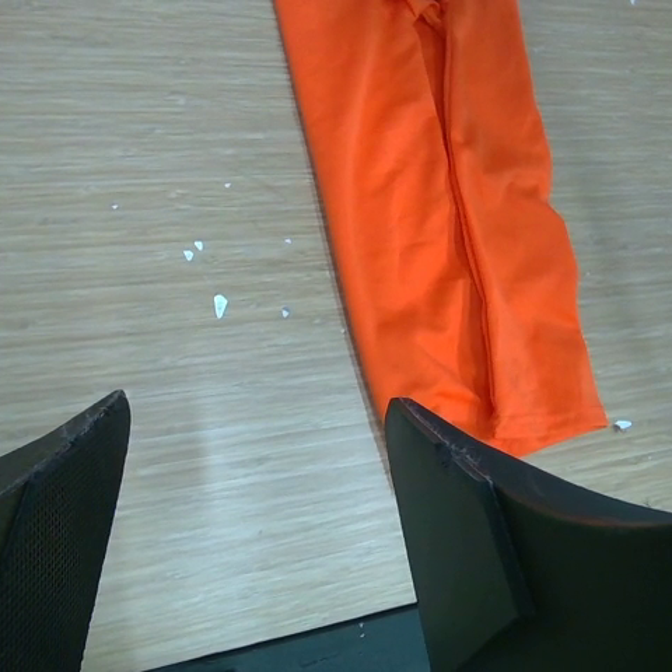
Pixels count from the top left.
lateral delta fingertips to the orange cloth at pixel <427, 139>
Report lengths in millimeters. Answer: right by 127
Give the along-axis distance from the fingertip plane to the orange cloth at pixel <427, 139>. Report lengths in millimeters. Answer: 314
